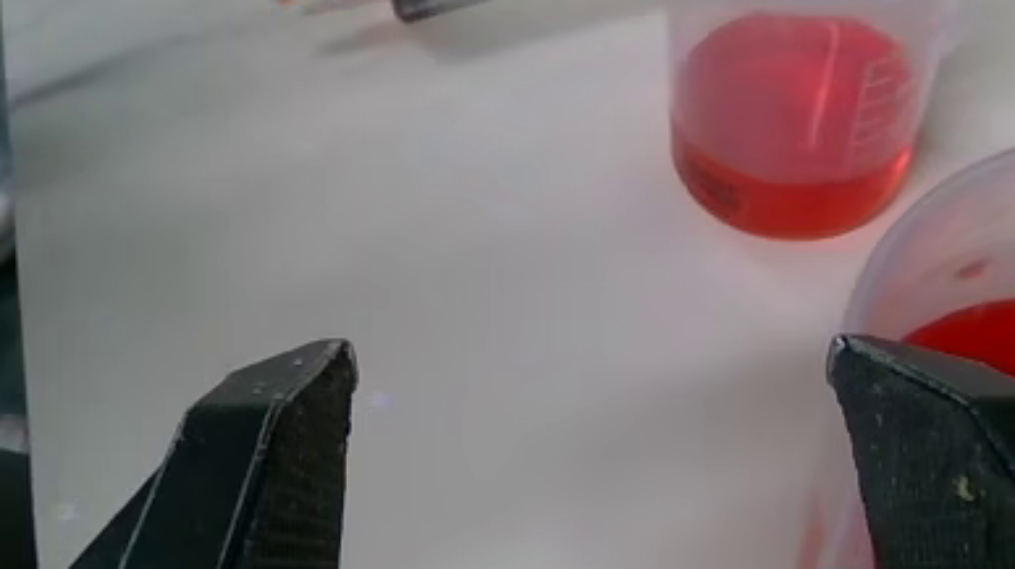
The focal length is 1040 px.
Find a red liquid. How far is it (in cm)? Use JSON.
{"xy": [761, 163], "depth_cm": 26.2}
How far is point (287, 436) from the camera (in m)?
0.076
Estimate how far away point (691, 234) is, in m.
0.286
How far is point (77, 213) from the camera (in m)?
0.317
